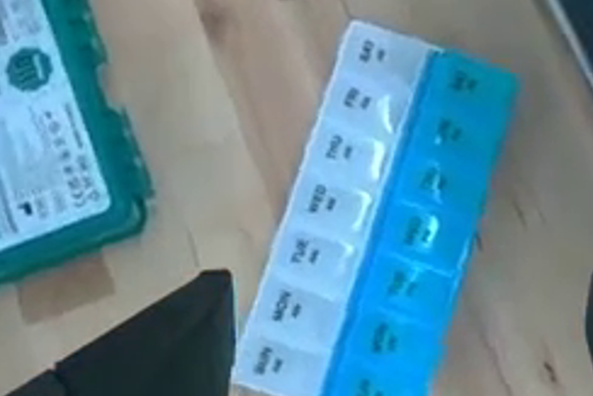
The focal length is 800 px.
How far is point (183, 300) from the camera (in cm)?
9.5
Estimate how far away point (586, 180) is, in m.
0.428
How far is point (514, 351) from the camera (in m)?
0.407
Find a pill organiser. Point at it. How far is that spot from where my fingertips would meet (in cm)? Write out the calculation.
Where the fingertips would meet: pixel (412, 301), depth ~ 10.9 cm
Pill organiser: pixel (375, 234), depth ~ 38.0 cm
Ahead = object depth - fingertip depth = 38.0 - 10.9 = 27.1 cm
Right of the fingertips ~ 0.9 cm
Down from the fingertips ~ 1.4 cm
Distance = sqrt(ahead**2 + right**2 + down**2) = sqrt(27.1**2 + 0.9**2 + 1.4**2) = 27.2 cm
